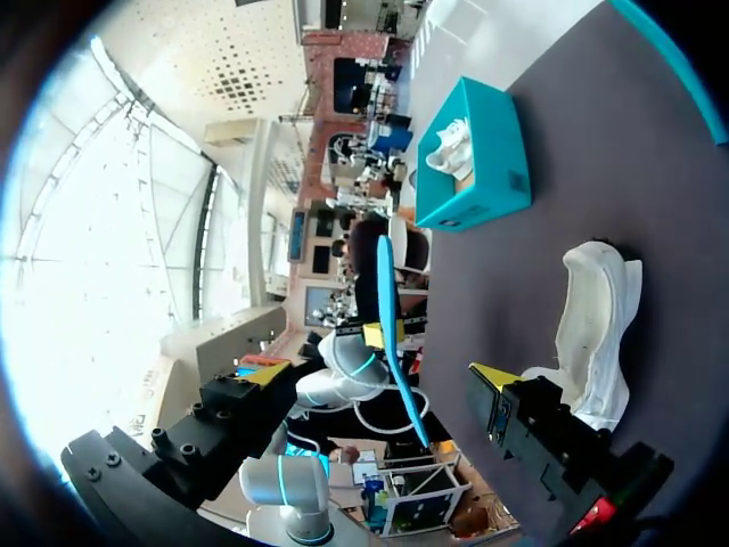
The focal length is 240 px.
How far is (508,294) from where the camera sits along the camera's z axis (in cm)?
46.6

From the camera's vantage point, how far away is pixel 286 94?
4600 millimetres

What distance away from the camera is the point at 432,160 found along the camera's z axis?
0.642 meters

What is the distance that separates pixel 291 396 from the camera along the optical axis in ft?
0.339

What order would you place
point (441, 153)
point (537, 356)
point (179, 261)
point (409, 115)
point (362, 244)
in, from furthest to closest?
point (179, 261)
point (409, 115)
point (362, 244)
point (441, 153)
point (537, 356)

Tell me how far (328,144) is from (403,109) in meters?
2.246

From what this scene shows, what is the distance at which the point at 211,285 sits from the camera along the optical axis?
6235mm

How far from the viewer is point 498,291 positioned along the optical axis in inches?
19.97

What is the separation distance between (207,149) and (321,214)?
15.108 ft

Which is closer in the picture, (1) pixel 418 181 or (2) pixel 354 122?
(1) pixel 418 181

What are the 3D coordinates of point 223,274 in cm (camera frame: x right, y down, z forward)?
(-505.7, -19.2, 650.1)

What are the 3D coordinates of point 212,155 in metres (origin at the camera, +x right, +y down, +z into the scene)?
(-5.485, -4.038, 5.557)

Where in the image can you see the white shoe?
(592, 331)

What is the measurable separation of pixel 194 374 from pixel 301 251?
468.0 centimetres

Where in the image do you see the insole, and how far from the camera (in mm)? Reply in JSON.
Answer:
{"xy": [393, 331], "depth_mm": 234}

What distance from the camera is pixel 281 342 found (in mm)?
6644

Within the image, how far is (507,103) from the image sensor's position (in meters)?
0.381

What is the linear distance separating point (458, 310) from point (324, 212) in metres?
6.387

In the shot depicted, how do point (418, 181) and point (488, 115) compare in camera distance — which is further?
point (418, 181)
